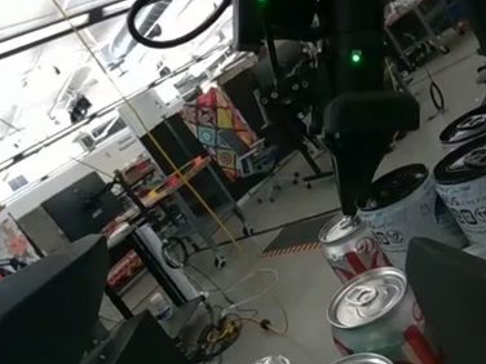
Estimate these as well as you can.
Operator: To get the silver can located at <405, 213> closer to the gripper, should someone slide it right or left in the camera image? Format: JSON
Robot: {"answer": "left"}
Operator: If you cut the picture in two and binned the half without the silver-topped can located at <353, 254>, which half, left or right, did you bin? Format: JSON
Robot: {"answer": "left"}
